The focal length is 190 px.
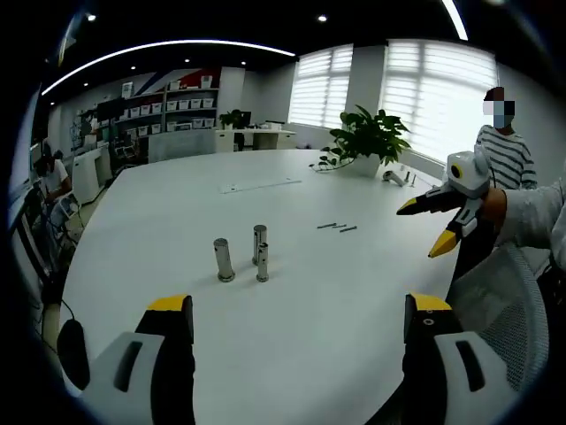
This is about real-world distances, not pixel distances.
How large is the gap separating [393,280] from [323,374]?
20.8 centimetres

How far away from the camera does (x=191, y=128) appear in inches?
164.66

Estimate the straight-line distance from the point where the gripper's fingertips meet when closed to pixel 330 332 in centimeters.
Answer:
12.6

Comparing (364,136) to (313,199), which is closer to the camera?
(313,199)

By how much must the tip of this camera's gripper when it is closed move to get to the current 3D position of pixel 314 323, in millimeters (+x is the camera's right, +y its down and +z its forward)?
(21, 77, 93)

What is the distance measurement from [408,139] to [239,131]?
273.4cm

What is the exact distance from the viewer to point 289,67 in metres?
3.64

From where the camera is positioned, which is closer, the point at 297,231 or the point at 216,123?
the point at 297,231

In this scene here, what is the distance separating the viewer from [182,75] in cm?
339.0

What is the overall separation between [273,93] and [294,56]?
4.152ft

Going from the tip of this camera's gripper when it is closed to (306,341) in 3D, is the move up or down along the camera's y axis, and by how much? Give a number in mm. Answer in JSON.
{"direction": "down", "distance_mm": 88}

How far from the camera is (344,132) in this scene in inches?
31.79

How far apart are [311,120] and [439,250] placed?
3964mm

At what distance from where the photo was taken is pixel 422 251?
371mm

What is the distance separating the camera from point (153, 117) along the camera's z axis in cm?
347.3

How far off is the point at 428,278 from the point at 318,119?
12.379 ft

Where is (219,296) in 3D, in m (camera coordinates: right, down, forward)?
(-0.104, 0.109, 0.225)

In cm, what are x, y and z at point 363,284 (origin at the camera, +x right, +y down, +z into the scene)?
(11.1, 11.0, 27.4)

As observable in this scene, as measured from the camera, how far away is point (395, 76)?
6.128ft

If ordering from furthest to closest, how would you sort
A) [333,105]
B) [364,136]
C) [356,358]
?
[333,105] → [364,136] → [356,358]

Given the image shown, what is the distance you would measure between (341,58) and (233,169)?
11.466 ft

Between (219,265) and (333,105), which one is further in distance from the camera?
(333,105)

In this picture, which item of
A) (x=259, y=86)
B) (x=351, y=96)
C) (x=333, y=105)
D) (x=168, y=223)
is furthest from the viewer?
(x=259, y=86)

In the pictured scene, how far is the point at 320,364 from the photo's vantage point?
159 mm

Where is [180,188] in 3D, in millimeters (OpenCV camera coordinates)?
(-372, -92, 522)

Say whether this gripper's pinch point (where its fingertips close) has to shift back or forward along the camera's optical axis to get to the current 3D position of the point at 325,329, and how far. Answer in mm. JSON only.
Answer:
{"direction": "forward", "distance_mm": 86}

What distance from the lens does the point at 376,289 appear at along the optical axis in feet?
0.88
